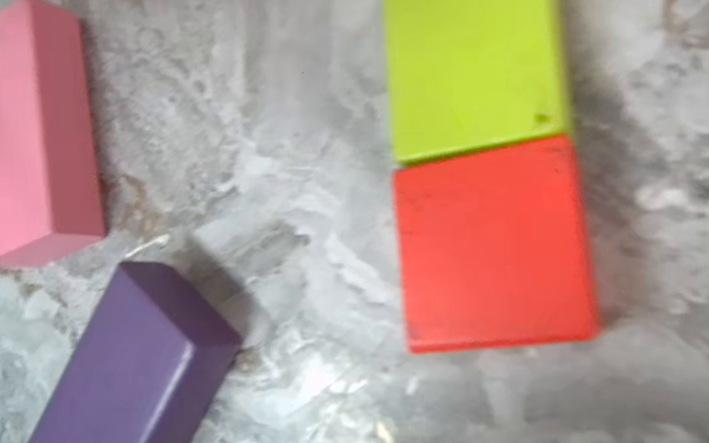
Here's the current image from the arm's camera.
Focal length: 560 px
1. Quick one: depth of the surface at x=588, y=172? [inches] A rough figure will do. Format: JSON
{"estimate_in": 4}
2. Please give distance of the surface at x=547, y=200 from the surface at x=287, y=433. [inches] A rough figure will do. Format: JSON
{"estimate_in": 3}
3. the depth at the surface at x=374, y=379? [inches] A rough figure will do. Format: JSON
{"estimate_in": 4}
4. Depth comparison between the surface at x=287, y=433 and the surface at x=547, y=200: which is farther? Format: JSON
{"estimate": "surface at x=287, y=433"}
